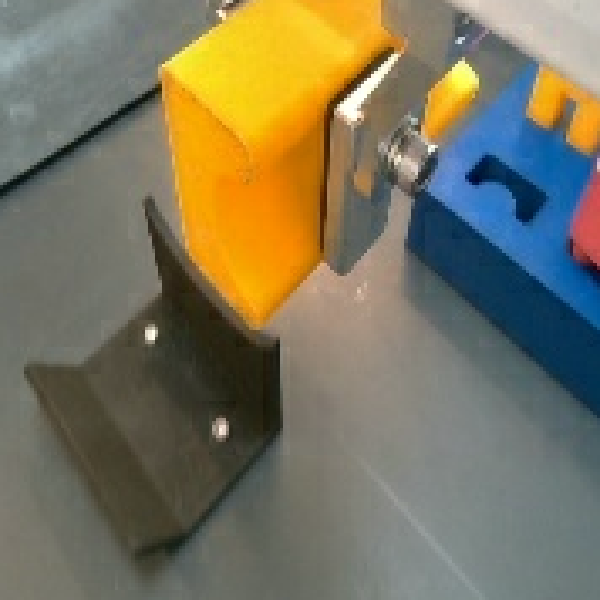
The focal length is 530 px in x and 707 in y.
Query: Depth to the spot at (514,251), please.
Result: Maybe 34 cm.
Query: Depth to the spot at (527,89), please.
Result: Maybe 43 cm.
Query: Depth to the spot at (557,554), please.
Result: Maybe 30 cm.
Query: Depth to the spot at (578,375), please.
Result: Maybe 34 cm.
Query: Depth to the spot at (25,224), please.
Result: Maybe 42 cm.
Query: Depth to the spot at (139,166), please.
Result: Maybe 46 cm.
